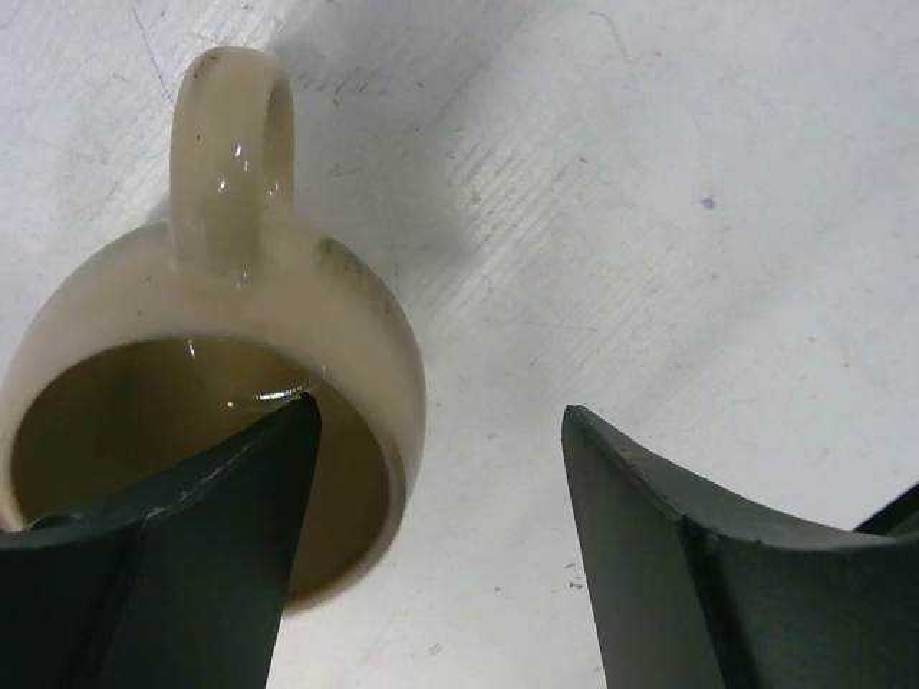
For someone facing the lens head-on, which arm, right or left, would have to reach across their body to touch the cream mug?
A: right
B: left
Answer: B
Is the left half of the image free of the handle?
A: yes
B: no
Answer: B
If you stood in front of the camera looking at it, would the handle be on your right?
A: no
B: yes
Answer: B
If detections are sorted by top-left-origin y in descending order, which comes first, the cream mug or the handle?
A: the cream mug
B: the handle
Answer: A
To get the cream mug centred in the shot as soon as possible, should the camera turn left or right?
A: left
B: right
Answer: A
